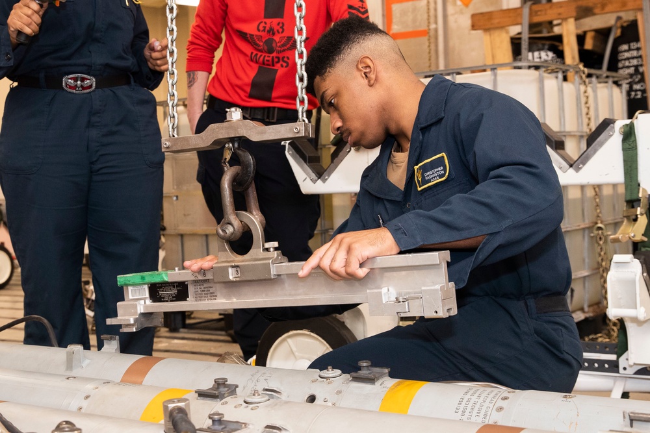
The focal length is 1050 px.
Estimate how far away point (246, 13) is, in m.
3.198
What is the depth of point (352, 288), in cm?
197.8
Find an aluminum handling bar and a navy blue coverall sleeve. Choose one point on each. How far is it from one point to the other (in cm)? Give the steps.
Aluminum handling bar: pixel (238, 131), depth: about 207.8 cm
Navy blue coverall sleeve: pixel (498, 187), depth: about 203.7 cm
Difference across the image: about 52.2 cm
Depth difference = 207.8 - 203.7 = 4.1 cm
Distance = sqrt(difference across the image^2 + depth difference^2) = sqrt(52.2^2 + 4.1^2) = 52.4 cm
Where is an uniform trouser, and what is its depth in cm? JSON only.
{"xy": [475, 347], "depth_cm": 230.0}
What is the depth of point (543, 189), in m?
2.058
